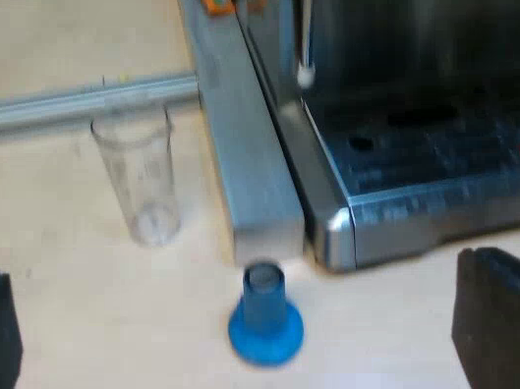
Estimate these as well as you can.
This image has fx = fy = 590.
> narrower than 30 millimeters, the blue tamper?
No.
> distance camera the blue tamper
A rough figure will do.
378 millimeters.
